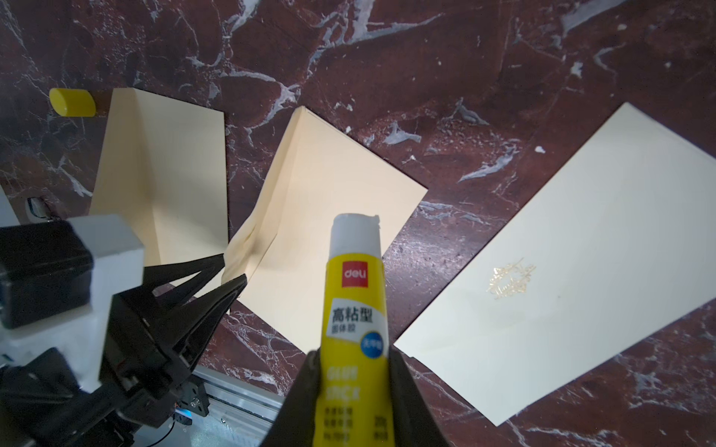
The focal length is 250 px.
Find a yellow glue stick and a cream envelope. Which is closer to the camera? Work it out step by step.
Yellow glue stick: at (354, 407), depth ≈ 7.2 cm
Cream envelope: at (608, 246), depth ≈ 15.5 cm
Depths: 7.2 < 15.5
Closer: yellow glue stick
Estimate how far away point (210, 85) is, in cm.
21.6
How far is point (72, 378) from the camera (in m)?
0.14
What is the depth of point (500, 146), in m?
0.16
